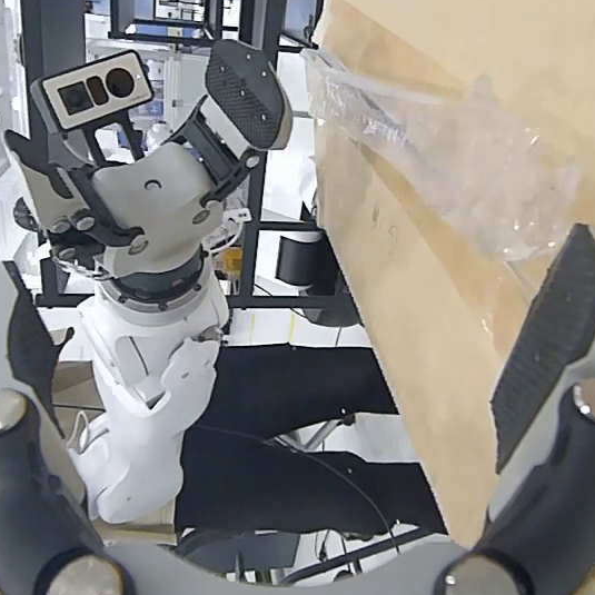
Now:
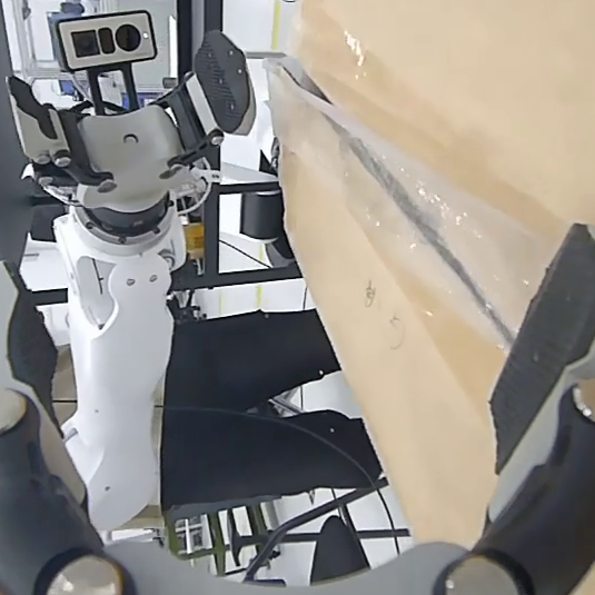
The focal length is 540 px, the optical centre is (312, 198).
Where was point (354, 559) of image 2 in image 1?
out of view
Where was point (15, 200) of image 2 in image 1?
hidden
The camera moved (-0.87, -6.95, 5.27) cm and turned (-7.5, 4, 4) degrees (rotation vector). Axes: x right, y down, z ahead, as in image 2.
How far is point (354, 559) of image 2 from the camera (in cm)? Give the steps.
Same point in image 1: out of view, so can't triangulate
Depth by eye ≈ 122.1 cm
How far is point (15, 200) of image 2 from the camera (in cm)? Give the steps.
Same point in image 1: hidden, so can't triangulate
Depth by eye ≈ 84.2 cm
